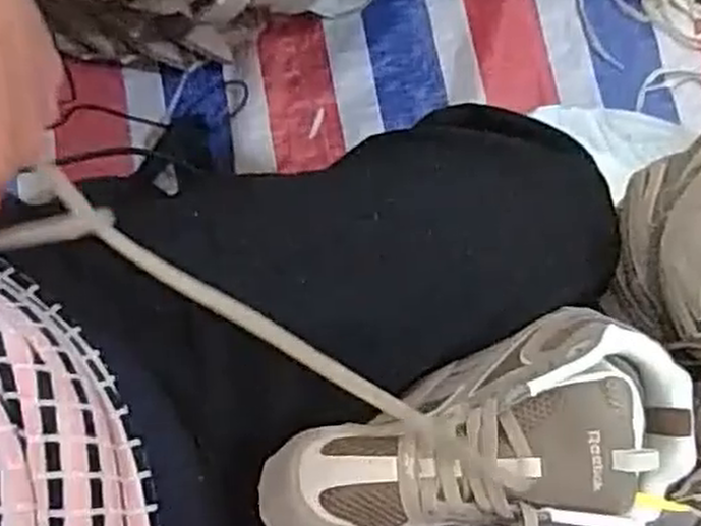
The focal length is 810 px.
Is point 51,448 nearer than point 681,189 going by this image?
Yes

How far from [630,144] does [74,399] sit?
0.59 m

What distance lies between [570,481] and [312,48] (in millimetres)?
611

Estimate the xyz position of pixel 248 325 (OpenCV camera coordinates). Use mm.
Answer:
(-51, 33, 415)

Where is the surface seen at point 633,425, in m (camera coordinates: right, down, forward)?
(0.148, 0.085, 0.404)

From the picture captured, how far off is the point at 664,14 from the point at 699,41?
0.153 ft

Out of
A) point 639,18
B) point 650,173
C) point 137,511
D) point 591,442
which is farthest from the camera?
point 639,18

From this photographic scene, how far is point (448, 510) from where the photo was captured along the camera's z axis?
1.347ft

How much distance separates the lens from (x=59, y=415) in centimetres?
32.5

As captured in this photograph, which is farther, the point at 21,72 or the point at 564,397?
the point at 564,397

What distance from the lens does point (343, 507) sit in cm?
41.6

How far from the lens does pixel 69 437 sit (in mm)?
325

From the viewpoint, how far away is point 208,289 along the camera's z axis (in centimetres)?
41.8

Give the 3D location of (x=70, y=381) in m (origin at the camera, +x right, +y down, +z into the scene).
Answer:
(-0.116, 0.050, 0.341)

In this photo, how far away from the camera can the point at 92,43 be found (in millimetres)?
822

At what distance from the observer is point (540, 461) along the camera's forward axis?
0.40 meters

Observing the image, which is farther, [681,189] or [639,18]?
[639,18]

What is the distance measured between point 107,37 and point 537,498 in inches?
24.54

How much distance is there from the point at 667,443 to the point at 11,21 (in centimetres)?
36.6

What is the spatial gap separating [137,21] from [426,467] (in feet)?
1.83

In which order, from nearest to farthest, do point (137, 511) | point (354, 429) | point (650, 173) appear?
point (137, 511), point (354, 429), point (650, 173)

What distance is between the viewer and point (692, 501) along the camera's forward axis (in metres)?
0.42

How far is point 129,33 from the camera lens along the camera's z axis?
2.653 feet
